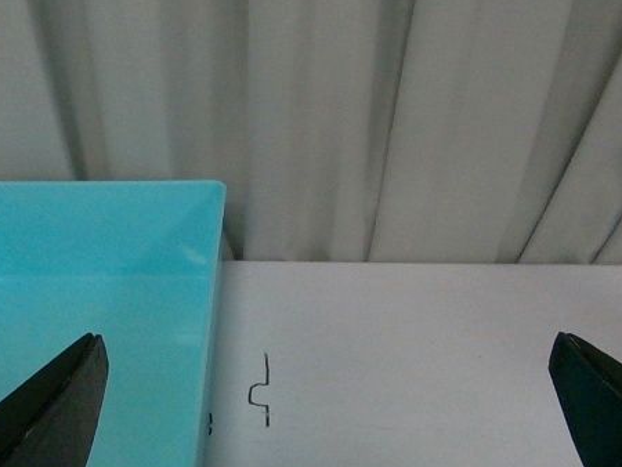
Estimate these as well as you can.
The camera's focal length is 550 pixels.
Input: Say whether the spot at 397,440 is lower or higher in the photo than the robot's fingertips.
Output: The spot at 397,440 is lower in the photo.
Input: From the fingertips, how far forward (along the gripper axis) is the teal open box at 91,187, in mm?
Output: About 357 mm along the axis.
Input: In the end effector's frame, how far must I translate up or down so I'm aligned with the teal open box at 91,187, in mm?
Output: The gripper should go 146 mm down.
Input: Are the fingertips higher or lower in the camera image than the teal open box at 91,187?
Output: In the camera image, the fingertips appear lower than the teal open box at 91,187.
